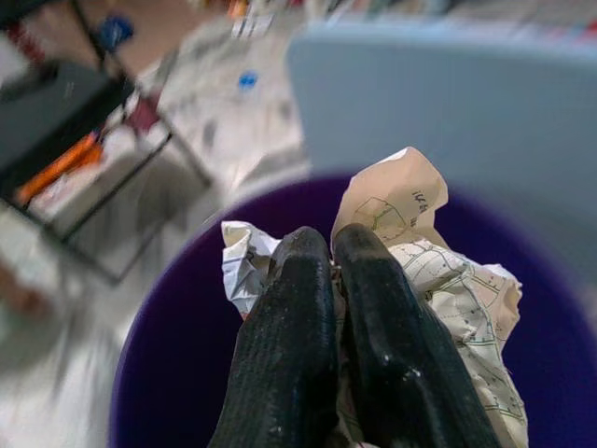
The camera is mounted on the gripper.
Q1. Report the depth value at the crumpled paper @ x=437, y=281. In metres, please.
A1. about 0.091 metres

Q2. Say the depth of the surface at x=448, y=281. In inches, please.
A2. about 3.6 inches

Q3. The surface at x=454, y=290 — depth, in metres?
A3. about 0.089 metres

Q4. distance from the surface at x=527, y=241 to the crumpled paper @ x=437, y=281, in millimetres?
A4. about 150 millimetres

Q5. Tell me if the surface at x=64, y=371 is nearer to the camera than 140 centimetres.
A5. yes

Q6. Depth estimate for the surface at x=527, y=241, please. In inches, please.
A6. about 8.1 inches

